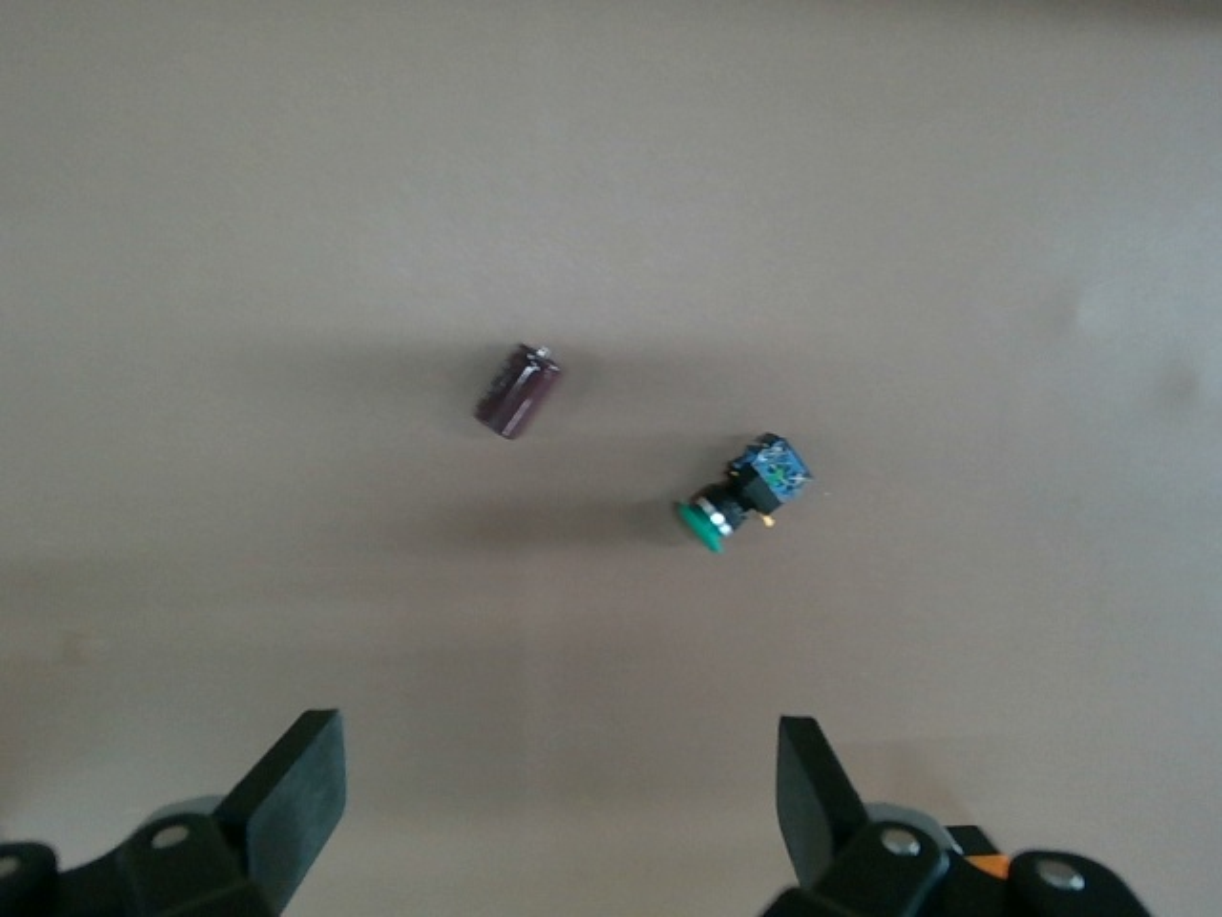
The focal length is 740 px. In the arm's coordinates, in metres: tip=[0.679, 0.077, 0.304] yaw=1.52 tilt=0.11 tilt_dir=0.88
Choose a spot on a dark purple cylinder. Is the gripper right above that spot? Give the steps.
Dark purple cylinder: pixel (527, 373)
Spot straight below the gripper: (551, 470)
Error right in the image ≈ -0.012 m
Error up in the image ≈ 0.062 m
Image right, in the arm's axes = (cos(yaw), sin(yaw)) = (cos(1.52), sin(1.52)) = (0.051, 0.999)
Image up, in the arm's axes = (-sin(yaw), cos(yaw)) = (-0.999, 0.051)
Move = error right * image right + error up * image up = -0.012 * (0.051, 0.999) + 0.062 * (-0.999, 0.051) = (-0.063, -0.009) m
New position = tip + move = (0.679, 0.077) + (-0.063, -0.009) = (0.616, 0.068) m
Distance to move = sqrt((-0.063)^2 + (-0.009)^2) = 0.064 m
Lined up (within 0.02 m)? 0.064 >= 0.02, so no
